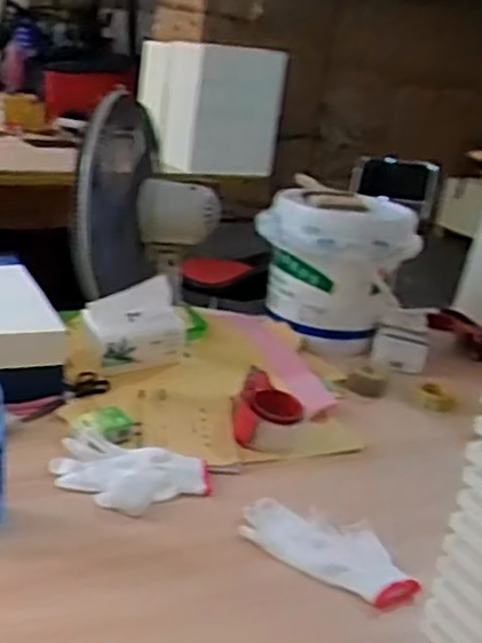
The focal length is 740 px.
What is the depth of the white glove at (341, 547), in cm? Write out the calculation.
Opposite edges: (244, 509), (420, 591)
True size ≈ 22.1 cm
Size in pixels = √((420 − 244)² + (591 − 509)²) = 194 px
Depth = focal length × true size / size in pixels = 740 × 22.1 / 194 = 84.3 cm
